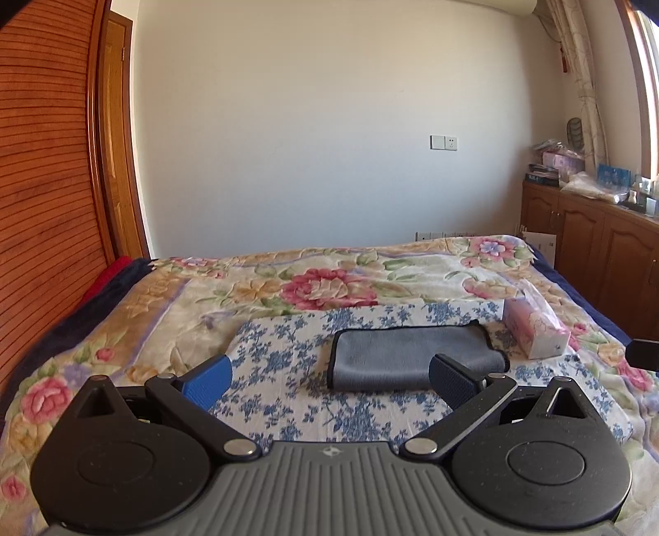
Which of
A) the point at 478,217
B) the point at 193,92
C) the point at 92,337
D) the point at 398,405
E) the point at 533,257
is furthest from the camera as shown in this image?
the point at 478,217

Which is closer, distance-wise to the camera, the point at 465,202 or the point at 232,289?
the point at 232,289

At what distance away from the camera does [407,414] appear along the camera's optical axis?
15.69 inches

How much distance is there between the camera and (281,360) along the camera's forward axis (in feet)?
1.769

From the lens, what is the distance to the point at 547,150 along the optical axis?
1.424m

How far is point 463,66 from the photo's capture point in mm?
1396

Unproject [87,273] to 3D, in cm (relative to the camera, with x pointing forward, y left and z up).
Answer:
(71.6, 74.8, 3.6)

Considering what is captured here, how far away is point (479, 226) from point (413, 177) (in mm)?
554

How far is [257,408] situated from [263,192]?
1533 millimetres

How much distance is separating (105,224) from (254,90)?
119.2 cm

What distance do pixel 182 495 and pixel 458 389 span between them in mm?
102

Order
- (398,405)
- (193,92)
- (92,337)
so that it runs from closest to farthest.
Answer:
(398,405), (92,337), (193,92)

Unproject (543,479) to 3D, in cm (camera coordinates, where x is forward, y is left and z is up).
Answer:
(4.1, -4.3, -3.9)

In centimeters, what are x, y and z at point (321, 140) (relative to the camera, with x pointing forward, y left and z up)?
(161.7, 6.5, 82.6)

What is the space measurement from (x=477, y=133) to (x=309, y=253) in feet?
4.481

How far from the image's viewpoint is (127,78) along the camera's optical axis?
129.2cm

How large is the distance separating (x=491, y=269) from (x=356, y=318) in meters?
0.547

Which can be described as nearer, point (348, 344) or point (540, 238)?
point (348, 344)

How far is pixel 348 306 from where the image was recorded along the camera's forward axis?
0.746m

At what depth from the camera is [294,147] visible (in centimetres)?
163.3

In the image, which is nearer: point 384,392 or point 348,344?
point 384,392

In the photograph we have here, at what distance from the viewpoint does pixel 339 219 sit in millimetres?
1808

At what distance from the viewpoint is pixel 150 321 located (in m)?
0.657
